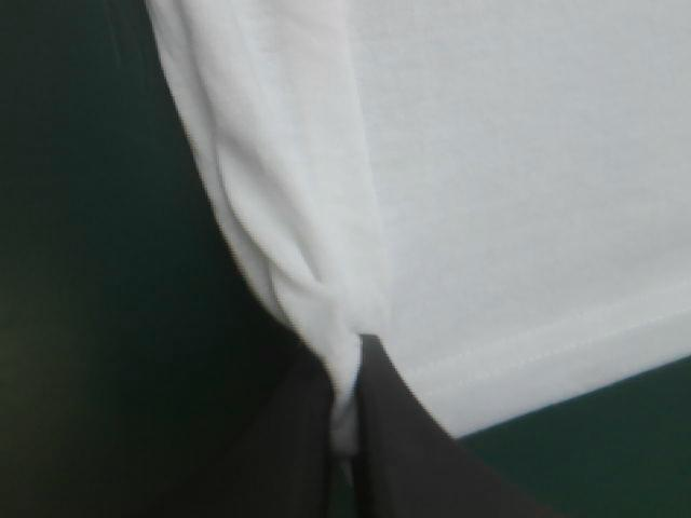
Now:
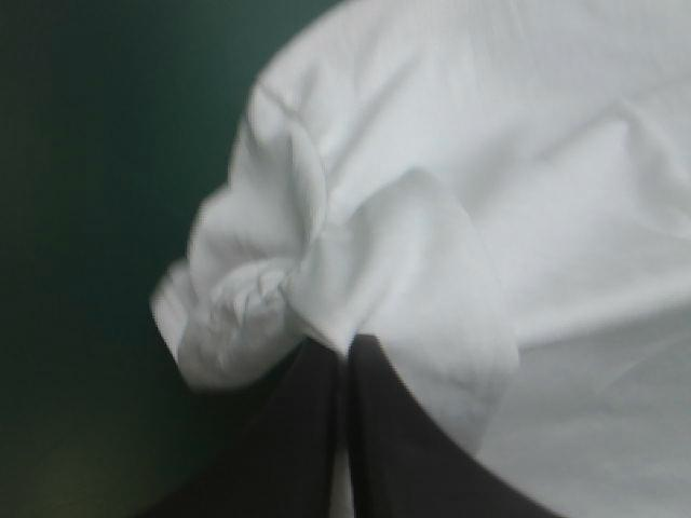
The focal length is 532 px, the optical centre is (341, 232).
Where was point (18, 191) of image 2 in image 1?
out of view
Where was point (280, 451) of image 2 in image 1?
on the gripper
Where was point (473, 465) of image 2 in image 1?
on the gripper
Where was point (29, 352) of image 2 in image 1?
out of view
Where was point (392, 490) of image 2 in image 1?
on the gripper
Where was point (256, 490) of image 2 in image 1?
on the gripper
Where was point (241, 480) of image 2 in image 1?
on the gripper
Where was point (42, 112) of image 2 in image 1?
out of view
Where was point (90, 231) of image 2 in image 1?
out of view
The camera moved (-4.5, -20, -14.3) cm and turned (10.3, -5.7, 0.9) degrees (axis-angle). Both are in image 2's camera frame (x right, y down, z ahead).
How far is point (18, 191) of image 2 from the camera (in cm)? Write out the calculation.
Match in image 1: out of view, so can't triangulate
Depth ≈ 30.6 cm
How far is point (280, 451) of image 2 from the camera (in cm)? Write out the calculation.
Match in image 1: it moves with the camera, so can't triangulate
Depth ≈ 7.3 cm
